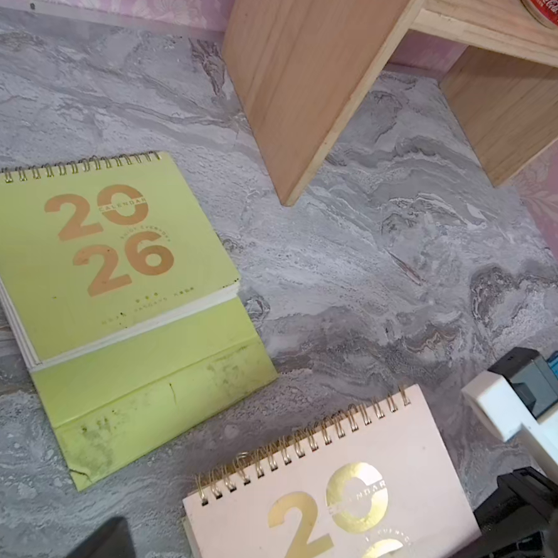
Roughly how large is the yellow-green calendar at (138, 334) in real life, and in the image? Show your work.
Physical size ≈ 21.4 cm
Opposite edges: (68, 163), (179, 433)
Size in pixels = √((179 - 68)² + (433 - 163)²) = 292 px
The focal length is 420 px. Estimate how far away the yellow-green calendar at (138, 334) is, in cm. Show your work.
Distance = focal length × physical size / size in pixels = 420 × 21.4 / 292 = 30.8 cm
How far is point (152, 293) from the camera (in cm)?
32.0
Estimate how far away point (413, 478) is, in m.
0.244
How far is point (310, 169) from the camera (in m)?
0.396
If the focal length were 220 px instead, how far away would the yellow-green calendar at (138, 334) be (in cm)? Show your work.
Distance = focal length × physical size / size in pixels = 220 × 21.4 / 292 = 16.1 cm
